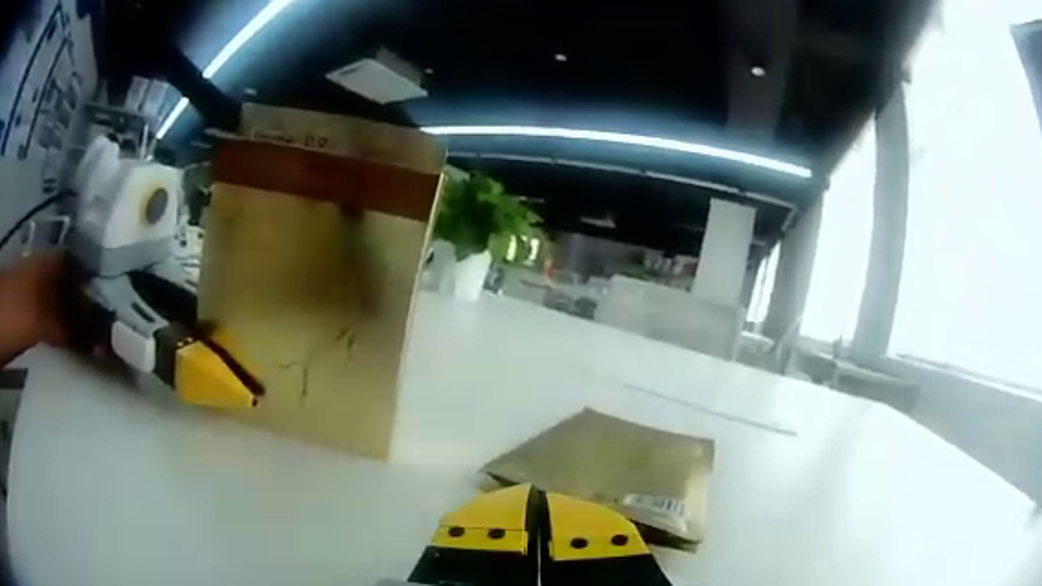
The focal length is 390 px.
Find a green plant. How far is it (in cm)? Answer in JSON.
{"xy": [480, 217], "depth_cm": 86.6}
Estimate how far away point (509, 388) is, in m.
0.368
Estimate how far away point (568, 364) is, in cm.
52.8
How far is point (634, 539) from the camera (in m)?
0.080
